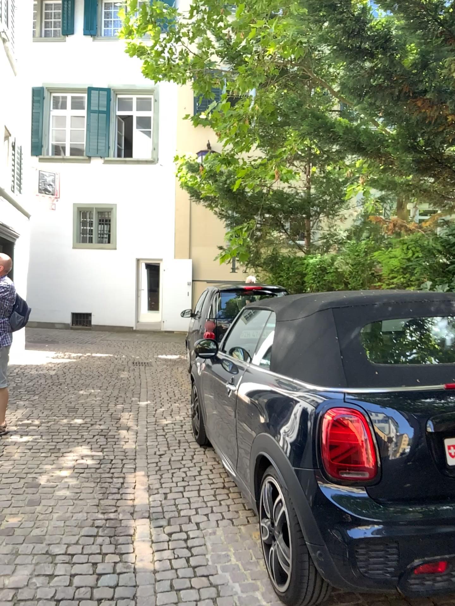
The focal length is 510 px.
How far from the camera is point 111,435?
491 centimetres

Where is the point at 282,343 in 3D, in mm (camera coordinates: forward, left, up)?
(2646, -278, -219)

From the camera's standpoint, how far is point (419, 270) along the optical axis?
4613 mm

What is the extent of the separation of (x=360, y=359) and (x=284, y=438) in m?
0.48

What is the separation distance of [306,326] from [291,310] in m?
0.17

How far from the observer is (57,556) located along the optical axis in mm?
2701

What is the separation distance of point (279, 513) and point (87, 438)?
2975 mm

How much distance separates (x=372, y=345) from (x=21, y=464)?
3.02 meters

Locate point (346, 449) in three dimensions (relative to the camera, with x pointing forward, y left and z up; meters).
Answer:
(2.02, -0.47, -0.59)

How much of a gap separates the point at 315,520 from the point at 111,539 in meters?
1.43

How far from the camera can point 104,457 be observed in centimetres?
430

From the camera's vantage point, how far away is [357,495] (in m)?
1.97

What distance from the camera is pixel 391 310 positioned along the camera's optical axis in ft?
8.31

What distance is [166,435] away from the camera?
16.3ft

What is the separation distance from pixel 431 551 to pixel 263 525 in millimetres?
859

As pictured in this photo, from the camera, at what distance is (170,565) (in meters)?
2.65

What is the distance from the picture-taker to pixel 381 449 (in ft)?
6.61

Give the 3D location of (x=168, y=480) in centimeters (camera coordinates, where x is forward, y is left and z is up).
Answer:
(382, 45, -135)
